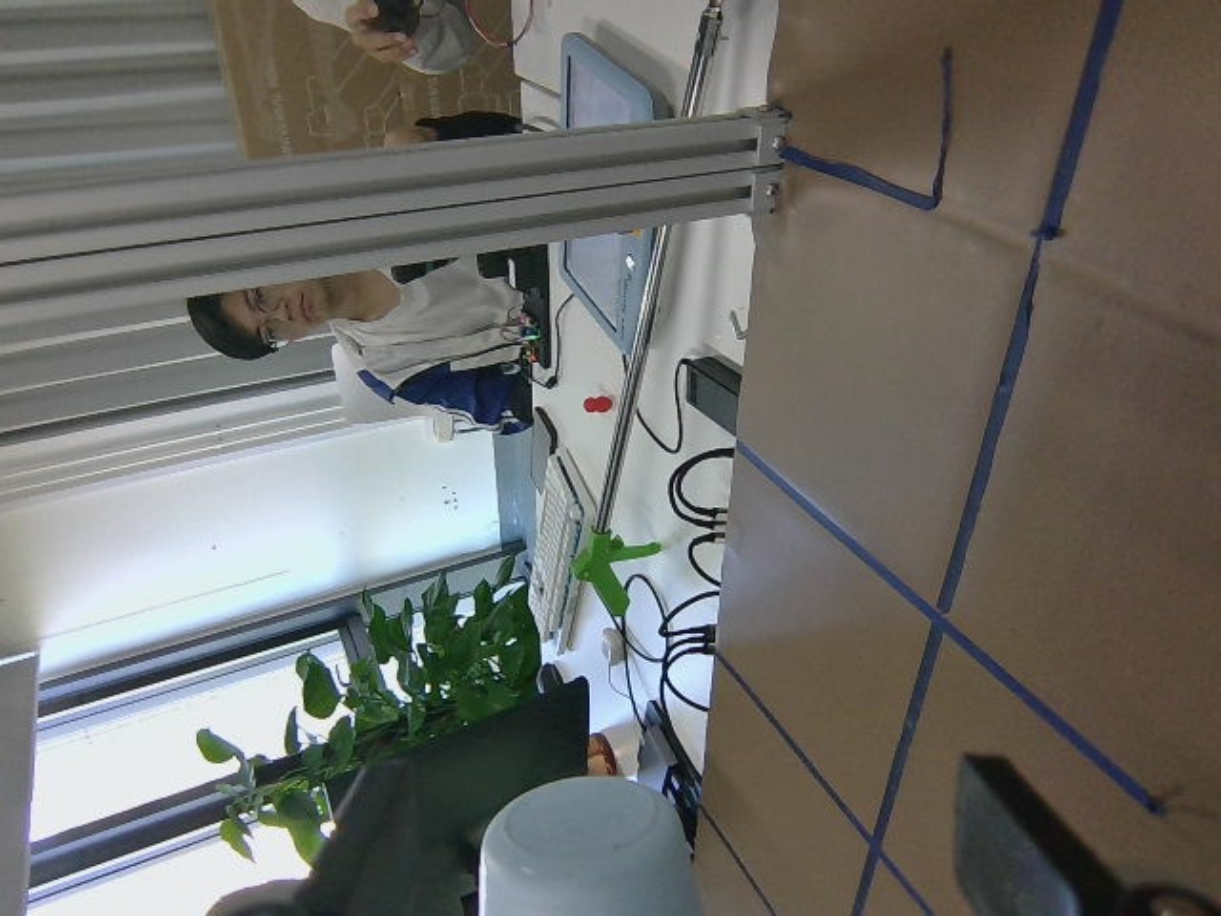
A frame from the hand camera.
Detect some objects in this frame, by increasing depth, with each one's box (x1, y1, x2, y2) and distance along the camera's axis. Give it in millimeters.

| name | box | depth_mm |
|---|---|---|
| aluminum profile beam | [0, 109, 782, 307] | 457 |
| black power adapter | [687, 355, 742, 435] | 850 |
| green plastic clamp | [572, 532, 662, 616] | 1073 |
| white keyboard | [528, 450, 591, 651] | 1348 |

